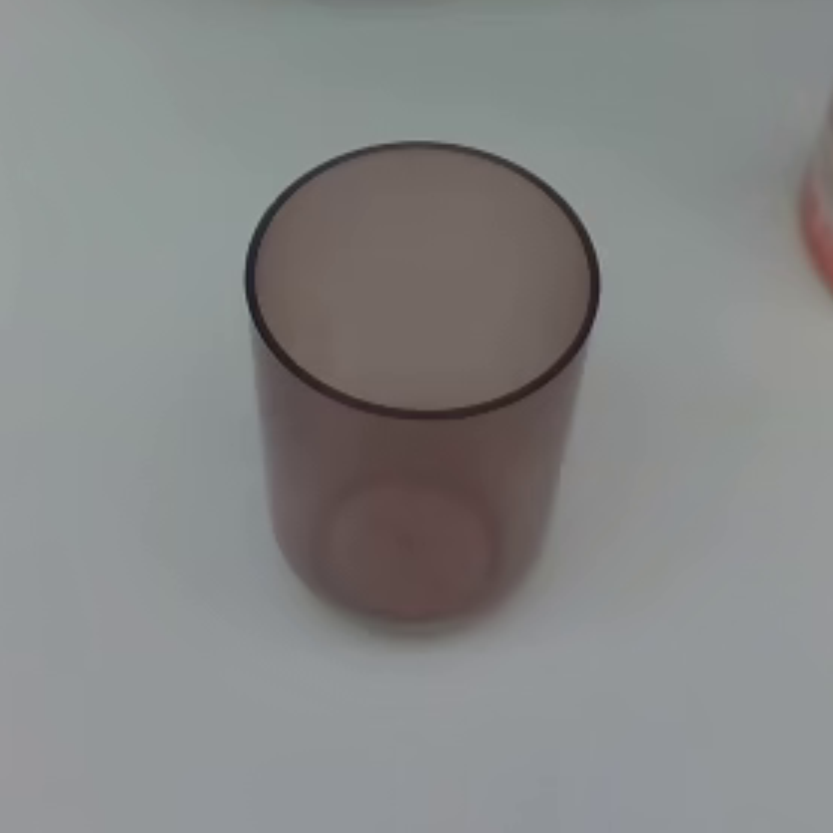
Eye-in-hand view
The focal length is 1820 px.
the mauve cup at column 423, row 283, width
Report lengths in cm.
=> I'd put it at 6.1 centimeters.
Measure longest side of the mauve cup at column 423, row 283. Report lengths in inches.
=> It's about 4.1 inches long.
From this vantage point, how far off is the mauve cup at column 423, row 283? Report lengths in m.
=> The camera is 0.400 meters from the mauve cup at column 423, row 283.
